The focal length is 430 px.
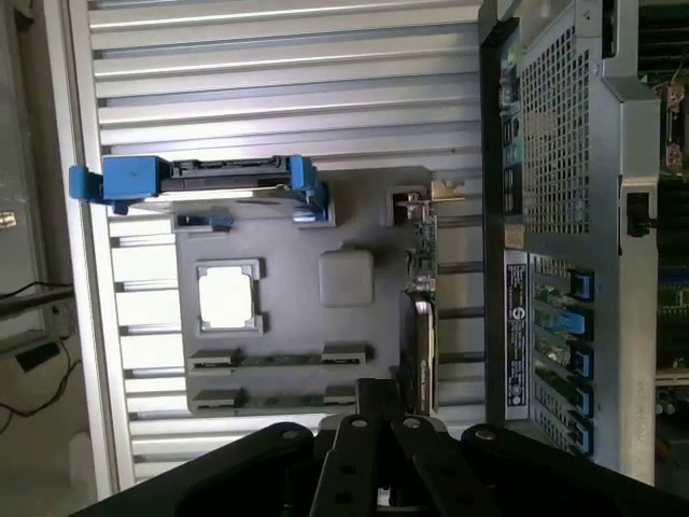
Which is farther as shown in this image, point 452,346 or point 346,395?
point 452,346

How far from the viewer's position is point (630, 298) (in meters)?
0.190

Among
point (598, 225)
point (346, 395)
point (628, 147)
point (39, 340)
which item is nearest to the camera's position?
point (628, 147)

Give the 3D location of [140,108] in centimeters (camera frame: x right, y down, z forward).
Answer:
(-17.7, -13.5, 36.5)

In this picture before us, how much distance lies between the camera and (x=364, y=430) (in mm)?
105

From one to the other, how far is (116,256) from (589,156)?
1.203 feet

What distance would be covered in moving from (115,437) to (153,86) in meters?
0.318

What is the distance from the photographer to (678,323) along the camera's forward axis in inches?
13.34

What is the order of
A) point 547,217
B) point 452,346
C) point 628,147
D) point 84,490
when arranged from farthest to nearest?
point 84,490 → point 452,346 → point 547,217 → point 628,147

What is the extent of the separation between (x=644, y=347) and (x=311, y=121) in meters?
0.285

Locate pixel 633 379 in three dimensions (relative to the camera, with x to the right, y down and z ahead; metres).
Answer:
(0.133, 0.053, 0.193)

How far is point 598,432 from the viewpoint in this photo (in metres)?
0.212

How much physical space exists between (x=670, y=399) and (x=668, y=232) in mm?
136

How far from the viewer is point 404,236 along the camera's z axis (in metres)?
0.352

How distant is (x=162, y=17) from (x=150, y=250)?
200mm

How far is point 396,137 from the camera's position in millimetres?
359

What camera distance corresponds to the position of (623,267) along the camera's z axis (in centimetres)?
18.9

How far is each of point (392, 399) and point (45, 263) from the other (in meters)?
1.398

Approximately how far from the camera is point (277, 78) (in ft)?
1.179

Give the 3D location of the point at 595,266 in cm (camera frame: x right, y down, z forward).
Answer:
(12.5, 0.2, 20.9)

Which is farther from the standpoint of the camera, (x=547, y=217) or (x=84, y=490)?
(x=84, y=490)

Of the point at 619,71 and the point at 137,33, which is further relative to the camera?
the point at 137,33

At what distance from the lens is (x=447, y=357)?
1.217 feet
